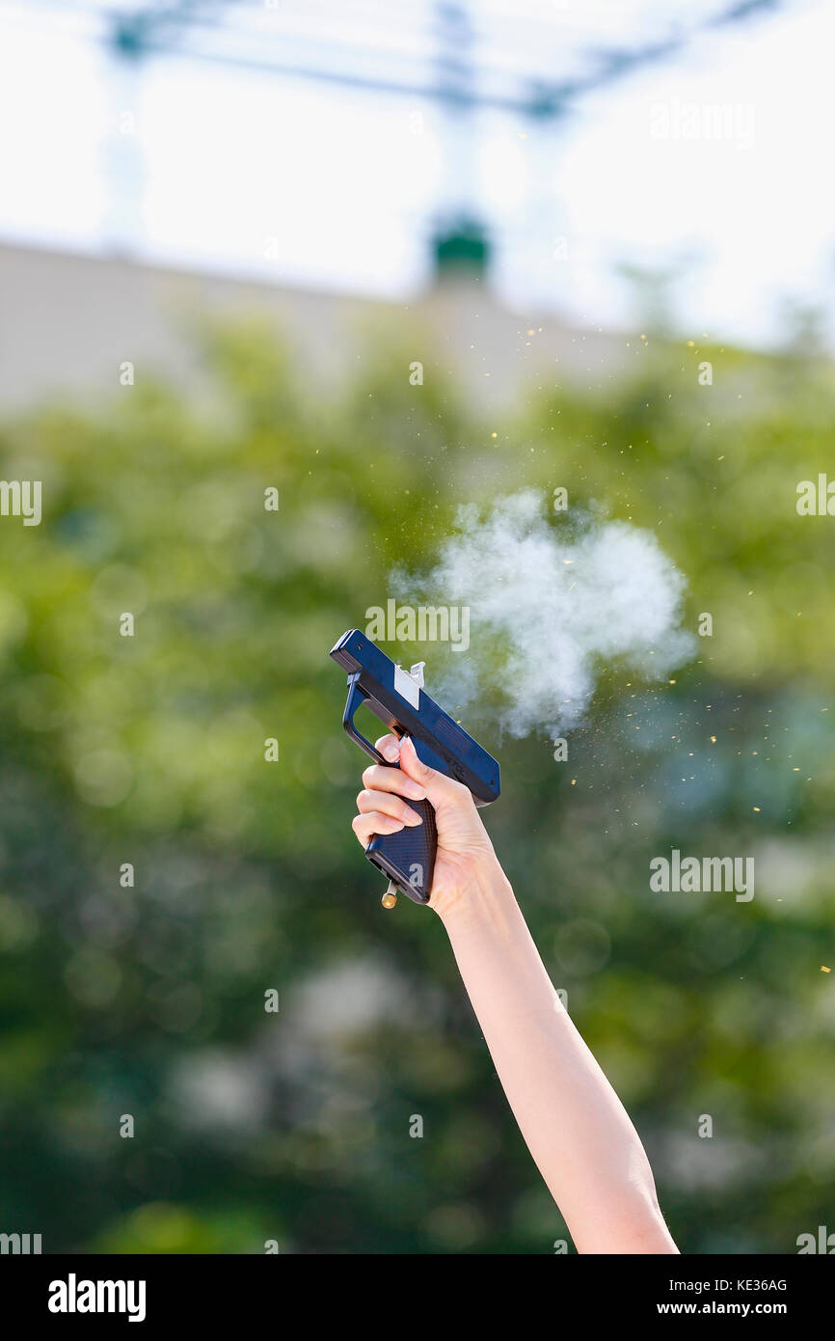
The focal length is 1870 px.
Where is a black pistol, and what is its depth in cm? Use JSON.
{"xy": [428, 745], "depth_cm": 130.5}
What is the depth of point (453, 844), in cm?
123.0
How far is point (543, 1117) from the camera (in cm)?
111.4
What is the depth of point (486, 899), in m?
1.193
